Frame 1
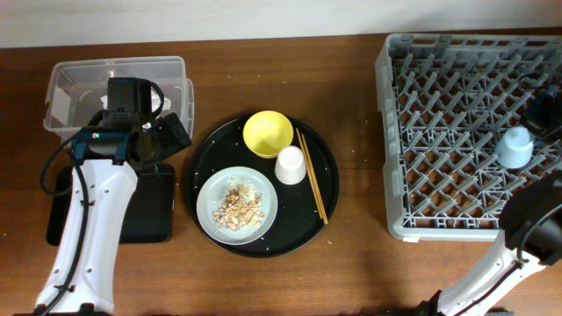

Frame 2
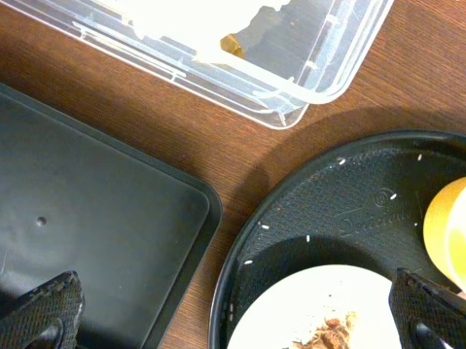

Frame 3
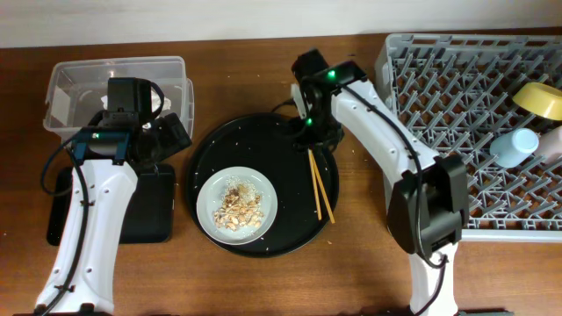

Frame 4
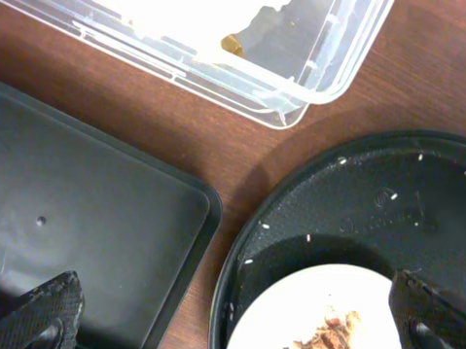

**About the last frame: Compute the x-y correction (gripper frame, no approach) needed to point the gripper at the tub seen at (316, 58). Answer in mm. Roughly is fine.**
Right by 72 mm and up by 42 mm.

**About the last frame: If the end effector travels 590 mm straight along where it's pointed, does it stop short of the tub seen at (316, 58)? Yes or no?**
No.

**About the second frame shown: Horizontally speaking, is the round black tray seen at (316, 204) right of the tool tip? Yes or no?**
Yes.

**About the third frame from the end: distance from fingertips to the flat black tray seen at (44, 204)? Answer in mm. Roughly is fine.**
240 mm.

